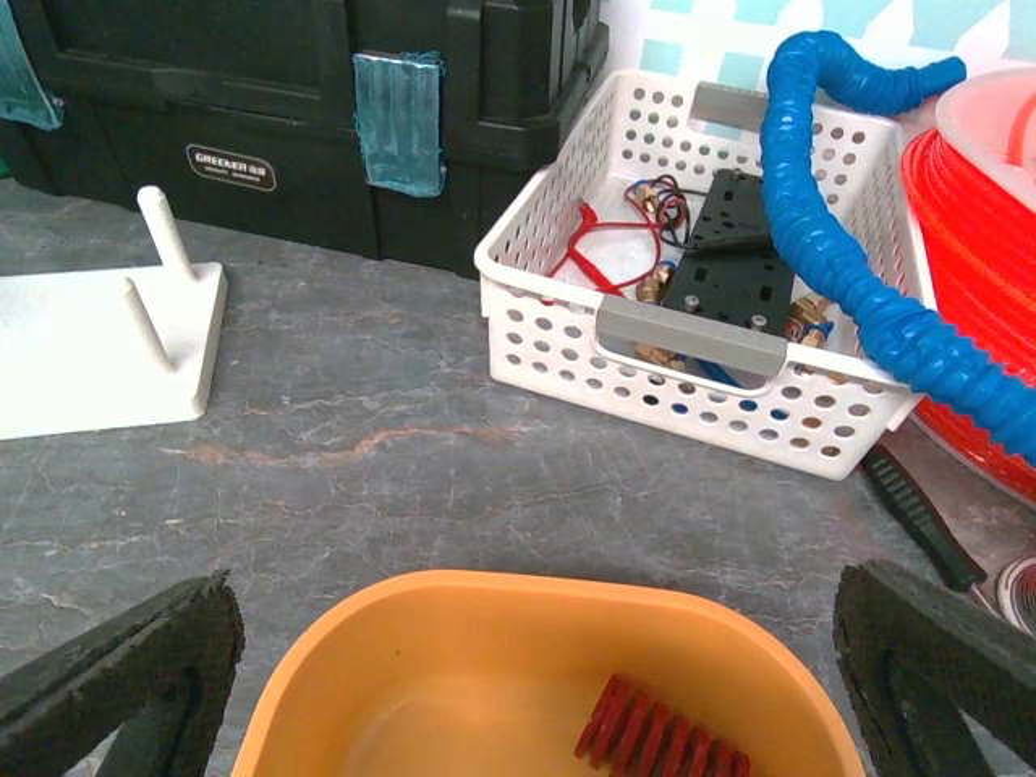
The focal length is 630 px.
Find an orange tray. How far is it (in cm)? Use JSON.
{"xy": [405, 632], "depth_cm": 20.2}
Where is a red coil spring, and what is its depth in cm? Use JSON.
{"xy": [656, 737], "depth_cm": 19.7}
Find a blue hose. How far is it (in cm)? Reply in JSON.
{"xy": [810, 235], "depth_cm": 27.5}
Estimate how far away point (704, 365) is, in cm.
32.3
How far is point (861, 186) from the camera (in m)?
0.444
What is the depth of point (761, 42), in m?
0.448
